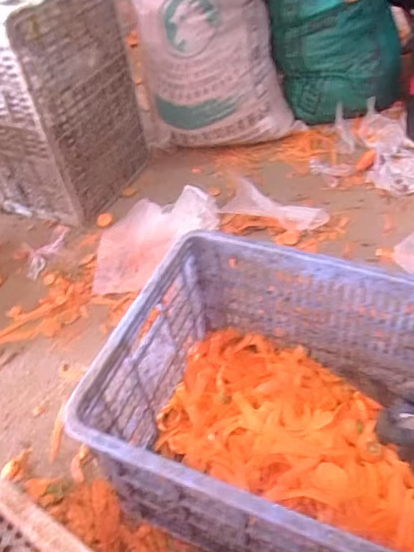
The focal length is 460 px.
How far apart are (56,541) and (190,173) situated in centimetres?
100.2

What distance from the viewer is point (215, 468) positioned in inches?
26.79

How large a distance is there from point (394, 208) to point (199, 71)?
0.601 m

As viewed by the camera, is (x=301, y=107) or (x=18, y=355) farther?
(x=301, y=107)

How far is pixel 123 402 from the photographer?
636 mm

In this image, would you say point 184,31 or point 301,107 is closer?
point 184,31

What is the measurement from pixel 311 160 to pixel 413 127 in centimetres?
32.3

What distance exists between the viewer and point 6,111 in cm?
94.4

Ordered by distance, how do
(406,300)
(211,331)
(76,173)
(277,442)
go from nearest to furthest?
(406,300)
(277,442)
(211,331)
(76,173)

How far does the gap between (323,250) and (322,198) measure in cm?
18.2

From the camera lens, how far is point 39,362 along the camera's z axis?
89.4cm

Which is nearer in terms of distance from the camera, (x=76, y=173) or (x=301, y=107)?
(x=76, y=173)

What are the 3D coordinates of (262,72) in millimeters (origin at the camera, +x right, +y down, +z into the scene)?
(156, -570, 1231)

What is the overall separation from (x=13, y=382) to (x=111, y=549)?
352 millimetres

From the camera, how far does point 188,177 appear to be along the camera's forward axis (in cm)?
127.9

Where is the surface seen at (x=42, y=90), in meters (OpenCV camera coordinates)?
(-0.327, -0.372, 0.915)

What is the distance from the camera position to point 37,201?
3.710ft

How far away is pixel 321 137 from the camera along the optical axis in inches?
51.55

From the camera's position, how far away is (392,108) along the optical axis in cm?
133.4

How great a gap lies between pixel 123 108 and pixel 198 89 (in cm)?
19.9

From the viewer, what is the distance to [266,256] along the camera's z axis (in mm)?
678

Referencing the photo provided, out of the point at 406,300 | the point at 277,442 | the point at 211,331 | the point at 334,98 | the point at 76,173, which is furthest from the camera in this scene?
the point at 334,98

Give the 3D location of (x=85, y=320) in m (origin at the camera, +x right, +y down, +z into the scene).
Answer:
(-0.240, 0.085, 0.943)
